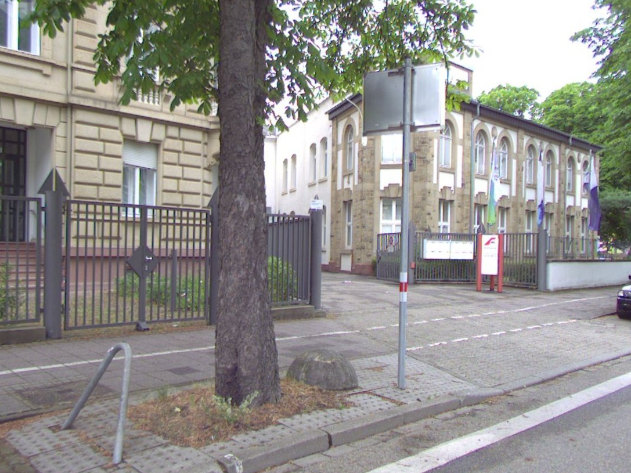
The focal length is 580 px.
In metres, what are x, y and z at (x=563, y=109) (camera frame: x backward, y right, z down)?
(-48.22, 19.54, -9.69)

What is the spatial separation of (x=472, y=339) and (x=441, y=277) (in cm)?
1194

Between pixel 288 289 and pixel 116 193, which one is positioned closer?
pixel 288 289

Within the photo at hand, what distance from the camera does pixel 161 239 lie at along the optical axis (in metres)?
9.28

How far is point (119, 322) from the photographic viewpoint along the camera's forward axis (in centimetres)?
867

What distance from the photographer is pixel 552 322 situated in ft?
40.9

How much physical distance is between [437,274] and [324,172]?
1193 cm

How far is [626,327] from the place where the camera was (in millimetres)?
12677

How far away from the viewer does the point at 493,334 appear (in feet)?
34.8

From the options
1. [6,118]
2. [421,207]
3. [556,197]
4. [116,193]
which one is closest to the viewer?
[6,118]

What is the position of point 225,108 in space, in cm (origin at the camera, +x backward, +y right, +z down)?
(-475, -75, -103)

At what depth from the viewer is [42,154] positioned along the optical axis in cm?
1443

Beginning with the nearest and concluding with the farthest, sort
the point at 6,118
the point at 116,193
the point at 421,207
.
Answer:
the point at 6,118 → the point at 116,193 → the point at 421,207

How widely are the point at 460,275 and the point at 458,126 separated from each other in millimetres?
8214

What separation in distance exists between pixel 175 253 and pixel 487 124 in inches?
906

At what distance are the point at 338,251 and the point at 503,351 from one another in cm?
1987

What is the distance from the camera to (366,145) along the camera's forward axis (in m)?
25.8

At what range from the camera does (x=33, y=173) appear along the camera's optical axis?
14850 mm

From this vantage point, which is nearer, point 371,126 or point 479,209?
point 371,126

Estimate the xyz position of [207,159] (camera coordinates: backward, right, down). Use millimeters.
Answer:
(-16865, -3202, -2197)

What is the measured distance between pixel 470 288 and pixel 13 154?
1432 cm

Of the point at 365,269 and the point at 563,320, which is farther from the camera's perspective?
the point at 365,269

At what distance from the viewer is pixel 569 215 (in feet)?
121
